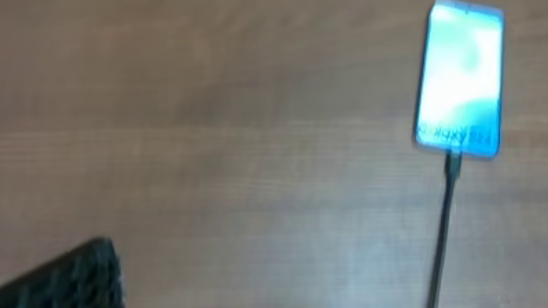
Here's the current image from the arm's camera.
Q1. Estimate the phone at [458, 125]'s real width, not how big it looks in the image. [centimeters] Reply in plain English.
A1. Edge to edge, the phone at [458, 125] spans 7.6 cm.

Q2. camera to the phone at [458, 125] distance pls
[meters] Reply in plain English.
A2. The z-distance from the camera to the phone at [458, 125] is 0.400 m.

